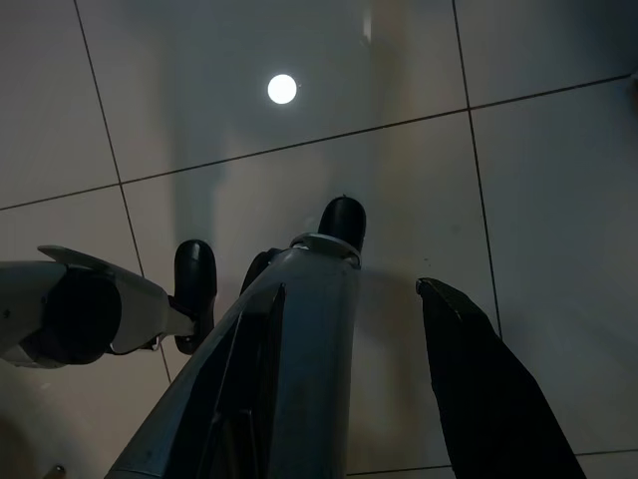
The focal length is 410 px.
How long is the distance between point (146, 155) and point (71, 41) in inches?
8.41

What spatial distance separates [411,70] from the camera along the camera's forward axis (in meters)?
0.57

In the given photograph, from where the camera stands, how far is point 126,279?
1.325ft

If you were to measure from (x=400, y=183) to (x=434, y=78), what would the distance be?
154 mm

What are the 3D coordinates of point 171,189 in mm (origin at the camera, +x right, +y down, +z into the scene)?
(-237, -71, 651)

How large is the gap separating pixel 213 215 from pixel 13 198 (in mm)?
369

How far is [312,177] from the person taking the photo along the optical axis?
24.15 inches

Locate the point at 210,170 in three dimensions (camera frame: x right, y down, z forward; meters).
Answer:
(-0.170, -0.099, 0.636)

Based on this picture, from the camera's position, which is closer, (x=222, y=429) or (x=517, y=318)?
(x=222, y=429)

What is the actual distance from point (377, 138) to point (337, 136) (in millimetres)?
59

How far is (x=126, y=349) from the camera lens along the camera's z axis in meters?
0.41

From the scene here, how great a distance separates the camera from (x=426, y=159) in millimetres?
589

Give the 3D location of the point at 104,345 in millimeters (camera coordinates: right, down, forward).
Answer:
(-195, 102, 364)

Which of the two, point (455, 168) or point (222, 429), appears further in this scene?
point (455, 168)

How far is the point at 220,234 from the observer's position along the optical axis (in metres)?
0.65

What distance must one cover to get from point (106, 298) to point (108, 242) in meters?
0.36

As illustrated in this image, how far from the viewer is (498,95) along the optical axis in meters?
0.57

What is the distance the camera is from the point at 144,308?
1.416 feet

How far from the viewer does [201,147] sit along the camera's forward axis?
632mm

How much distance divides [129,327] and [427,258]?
1.347ft
